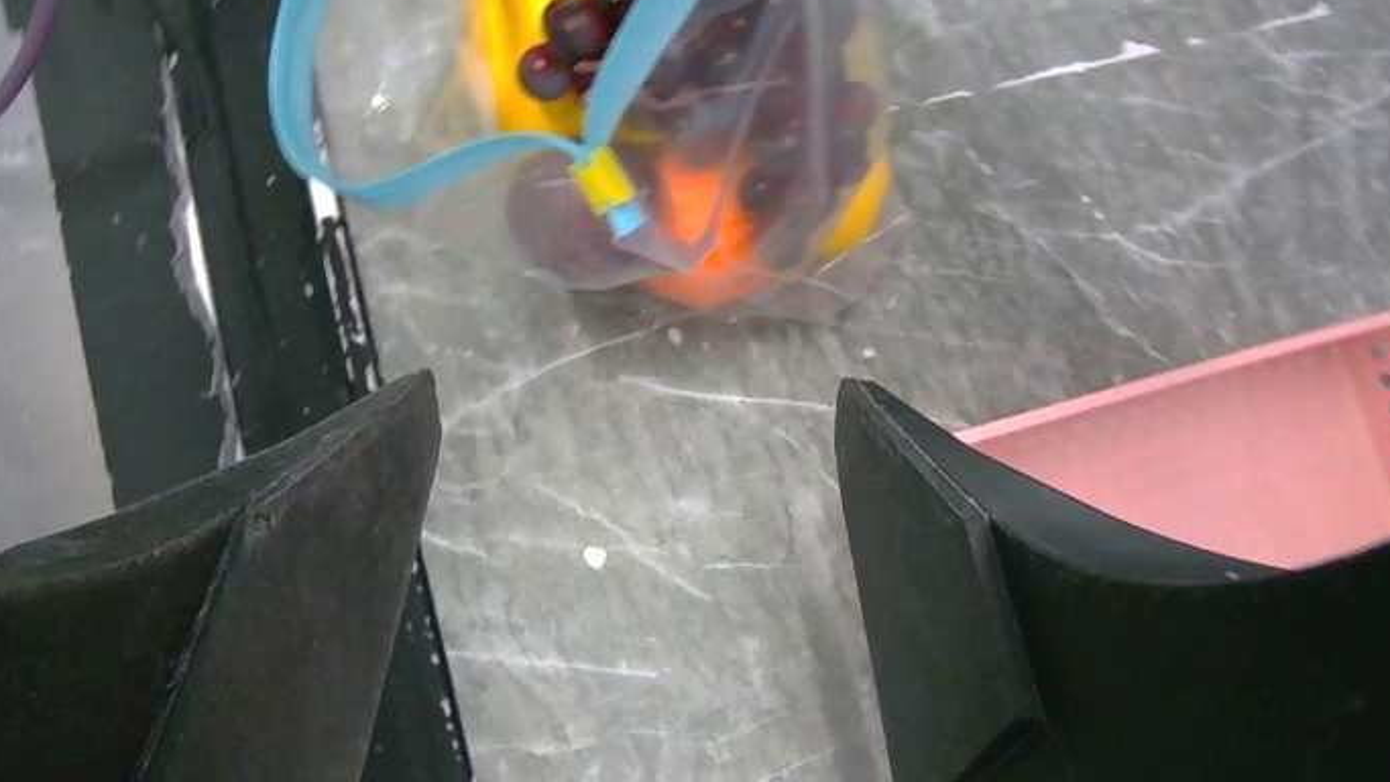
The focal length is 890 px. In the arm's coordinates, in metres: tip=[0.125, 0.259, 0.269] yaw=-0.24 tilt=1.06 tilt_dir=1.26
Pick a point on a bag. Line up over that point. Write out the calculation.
Bag: at (621, 68)
Going straight down, the gripper lands at: (595, 435)
Error right in the image ≈ -0.001 m
Error up in the image ≈ 0.082 m
Image right, in the arm's axes = (cos(yaw), sin(yaw)) = (cos(-0.24), sin(-0.24)) = (0.971, -0.238)
Image up, in the arm's axes = (-sin(yaw), cos(yaw)) = (0.238, 0.971)
Move = error right · image right + error up · image up = -0.001 · (0.971, -0.238) + 0.082 · (0.238, 0.971) = (0.019, 0.080) m
New position = tip + move = (0.125, 0.259) + (0.019, 0.080) = (0.144, 0.339) m
Distance to move = √(0.019² + 0.080²) = 0.082 m
Lined up already (within 0.02 m)? 0.082 ≥ 0.02, so no
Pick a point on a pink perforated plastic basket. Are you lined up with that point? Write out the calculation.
Pink perforated plastic basket: at (1287, 451)
Going straight down, the gripper lands at: (595, 435)
Error right in the image ≈ 0.351 m
Error up in the image ≈ -0.009 m
Image right, in the arm's axes = (cos(yaw), sin(yaw)) = (cos(-0.24), sin(-0.24)) = (0.971, -0.238)
Image up, in the arm's axes = (-sin(yaw), cos(yaw)) = (0.238, 0.971)
Move = error right · image right + error up · image up = 0.351 · (0.971, -0.238) + (-0.009) · (0.238, 0.971) = (0.339, -0.092) m
New position = tip + move = (0.125, 0.259) + (0.339, -0.092) = (0.464, 0.167) m
Distance to move = √(0.339² + (-0.092)²) = 0.351 m
Lined up (within 0.02 m)? 0.351 ≥ 0.02, so no
